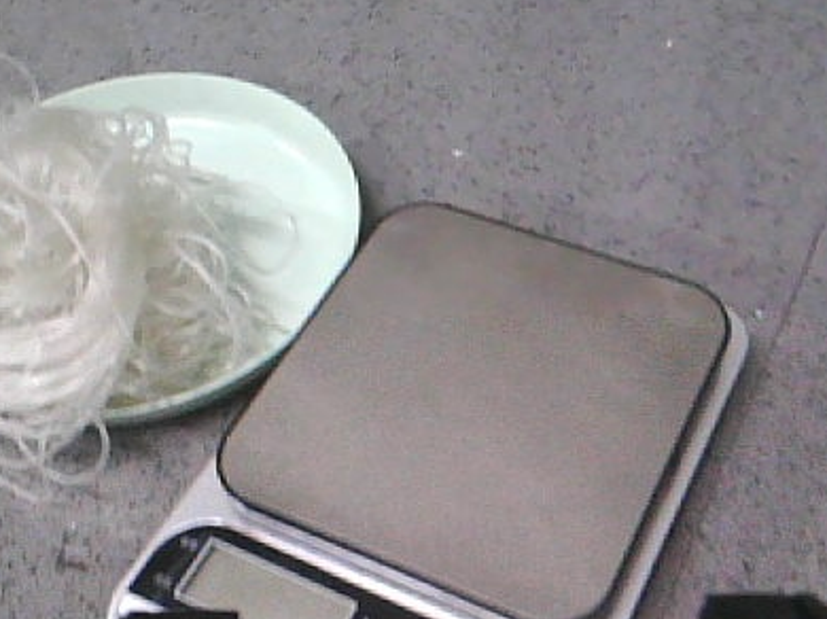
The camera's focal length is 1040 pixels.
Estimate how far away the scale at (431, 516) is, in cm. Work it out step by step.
True size ≈ 14.1 cm
Edge pixels: (254, 397), (641, 590)
Apparent size = √((641 - 254)² + (590 - 397)²) = 432 px
Depth = focal length × true size / apparent size = 1040 × 14.1 / 432 = 33.9 cm
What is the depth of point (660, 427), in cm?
33.7
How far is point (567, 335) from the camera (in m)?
0.358
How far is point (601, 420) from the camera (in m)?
0.339
